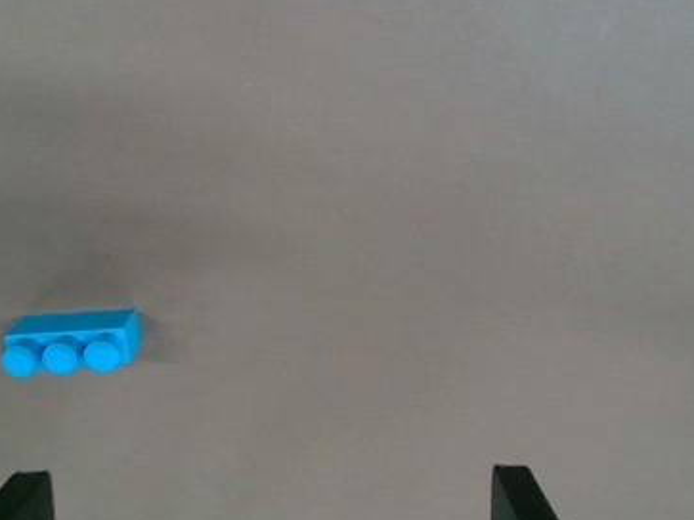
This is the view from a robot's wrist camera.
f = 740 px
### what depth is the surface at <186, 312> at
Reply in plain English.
24.2 inches from the camera.

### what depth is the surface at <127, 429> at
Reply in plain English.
25.7 inches from the camera.

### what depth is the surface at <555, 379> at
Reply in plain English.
25.7 inches from the camera.

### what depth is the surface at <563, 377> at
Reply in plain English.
25.7 inches from the camera.

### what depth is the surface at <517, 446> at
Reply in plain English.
26.6 inches from the camera.

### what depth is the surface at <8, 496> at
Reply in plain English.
5.7 inches from the camera.

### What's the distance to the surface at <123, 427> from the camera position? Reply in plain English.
About 25.6 inches from the camera.

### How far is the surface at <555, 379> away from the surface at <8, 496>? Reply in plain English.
Around 22.4 inches.

